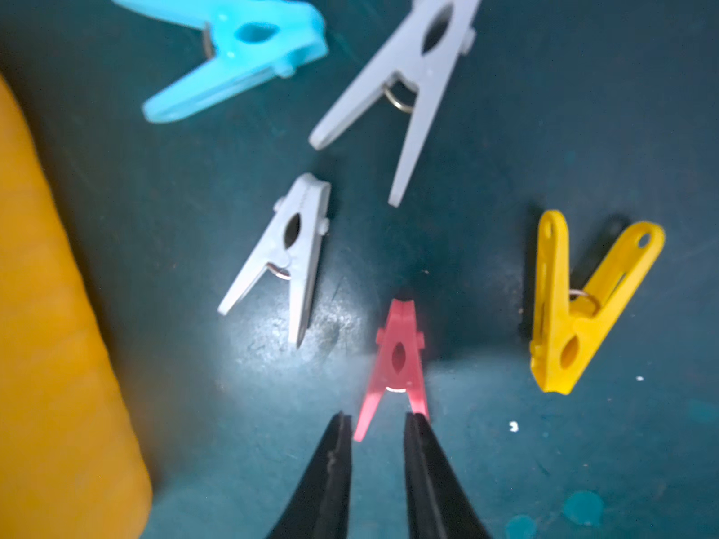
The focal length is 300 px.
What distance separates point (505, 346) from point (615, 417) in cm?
5.3

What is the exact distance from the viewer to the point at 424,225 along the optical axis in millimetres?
104

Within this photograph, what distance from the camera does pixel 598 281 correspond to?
101 mm

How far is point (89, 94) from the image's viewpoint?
0.331 feet

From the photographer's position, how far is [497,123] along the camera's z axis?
9.2cm

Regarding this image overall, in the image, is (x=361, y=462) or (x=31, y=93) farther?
(x=361, y=462)

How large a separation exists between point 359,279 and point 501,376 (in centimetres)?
6.6

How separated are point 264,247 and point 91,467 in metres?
0.10

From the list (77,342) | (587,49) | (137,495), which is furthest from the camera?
(137,495)

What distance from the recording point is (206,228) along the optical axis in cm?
11.2

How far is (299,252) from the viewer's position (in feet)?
0.34

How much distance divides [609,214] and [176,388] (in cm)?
18.0

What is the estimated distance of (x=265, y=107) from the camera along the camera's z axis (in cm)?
9.7

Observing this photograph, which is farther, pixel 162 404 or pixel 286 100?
pixel 162 404

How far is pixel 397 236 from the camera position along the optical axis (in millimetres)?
106

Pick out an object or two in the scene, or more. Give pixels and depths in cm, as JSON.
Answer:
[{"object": "light blue clothespin", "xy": [248, 51], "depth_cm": 8.8}, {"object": "red clothespin", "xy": [397, 360], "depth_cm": 11.1}]

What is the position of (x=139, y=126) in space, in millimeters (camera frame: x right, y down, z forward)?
(-75, -45, 103)

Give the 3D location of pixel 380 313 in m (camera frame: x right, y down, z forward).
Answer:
(0.008, 0.016, 0.115)
